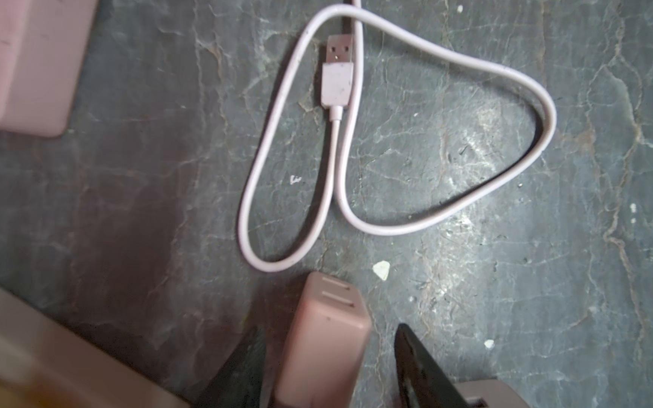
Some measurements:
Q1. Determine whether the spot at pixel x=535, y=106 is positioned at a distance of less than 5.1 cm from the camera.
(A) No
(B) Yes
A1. A

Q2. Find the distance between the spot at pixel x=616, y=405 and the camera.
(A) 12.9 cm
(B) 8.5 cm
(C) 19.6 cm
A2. A

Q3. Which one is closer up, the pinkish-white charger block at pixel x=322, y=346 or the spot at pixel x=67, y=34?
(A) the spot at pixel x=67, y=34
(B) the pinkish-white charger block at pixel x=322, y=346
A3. B

